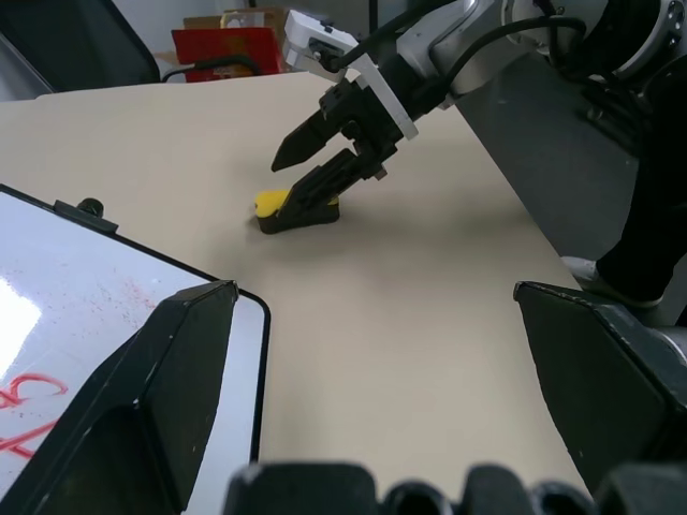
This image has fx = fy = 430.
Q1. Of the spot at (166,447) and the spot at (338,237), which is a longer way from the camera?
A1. spot at (338,237)

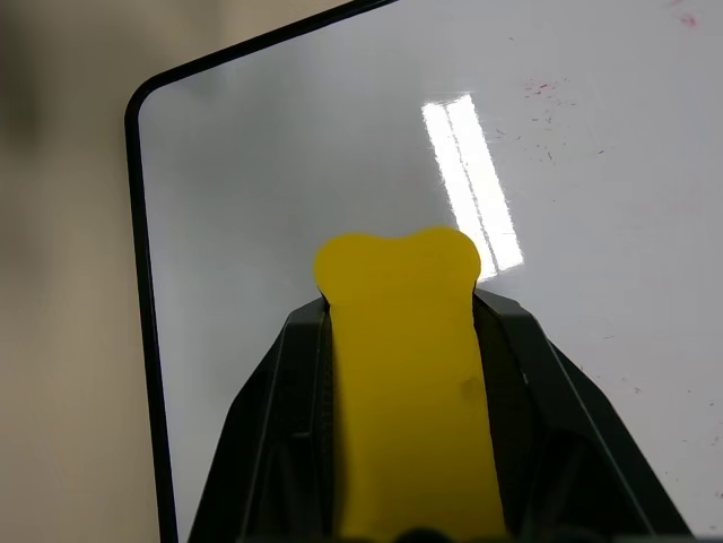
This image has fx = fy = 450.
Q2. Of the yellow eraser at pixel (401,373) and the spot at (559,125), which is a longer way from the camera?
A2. spot at (559,125)

